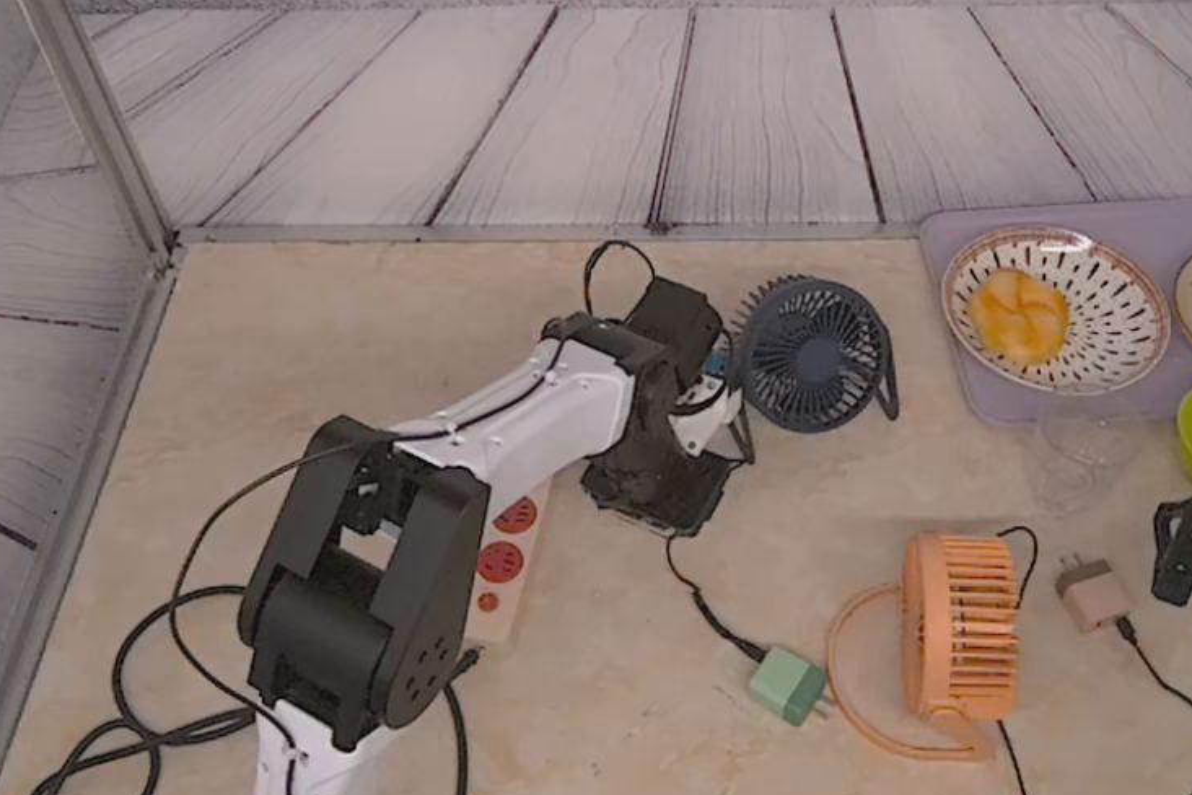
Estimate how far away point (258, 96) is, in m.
1.152
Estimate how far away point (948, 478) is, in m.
1.048
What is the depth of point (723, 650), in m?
0.937
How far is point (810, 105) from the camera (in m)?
1.156
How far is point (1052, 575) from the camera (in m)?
0.980
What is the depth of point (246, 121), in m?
1.172
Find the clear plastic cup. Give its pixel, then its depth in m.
(1082, 447), 1.038 m
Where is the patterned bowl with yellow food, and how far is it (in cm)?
(1056, 310), 112.2 cm
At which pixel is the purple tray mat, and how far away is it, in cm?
(1173, 235), 122.0 cm
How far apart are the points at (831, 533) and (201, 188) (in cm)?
71.7
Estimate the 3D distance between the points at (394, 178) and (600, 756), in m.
0.615
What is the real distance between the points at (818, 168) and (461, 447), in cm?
68.6
